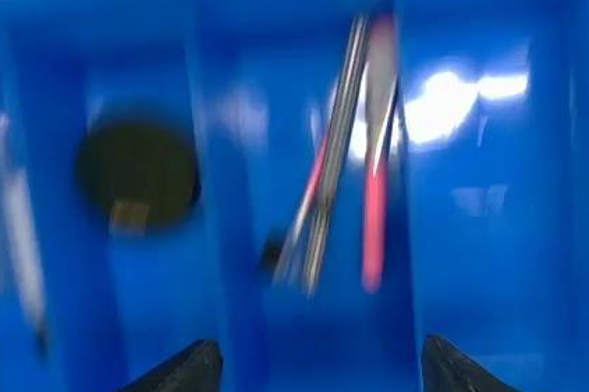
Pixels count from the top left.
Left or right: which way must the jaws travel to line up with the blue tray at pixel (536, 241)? Right for the blue tray at pixel (536, 241).
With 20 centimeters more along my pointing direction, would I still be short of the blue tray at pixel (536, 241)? nope
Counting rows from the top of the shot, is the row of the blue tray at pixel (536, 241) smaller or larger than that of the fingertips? The row number is smaller for the blue tray at pixel (536, 241).
